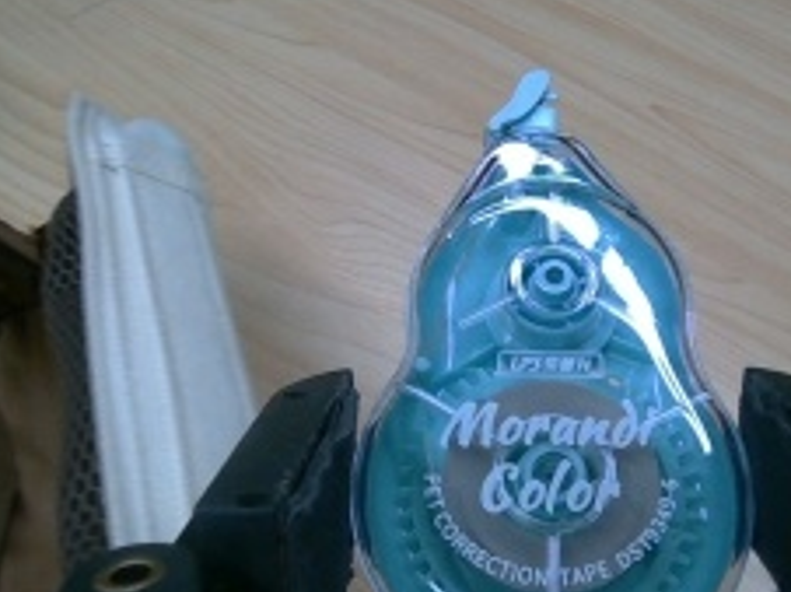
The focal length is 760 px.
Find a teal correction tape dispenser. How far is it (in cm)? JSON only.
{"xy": [551, 495], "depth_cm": 8.0}
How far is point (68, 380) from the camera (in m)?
0.185
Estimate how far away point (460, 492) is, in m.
0.081
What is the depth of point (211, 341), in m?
0.166
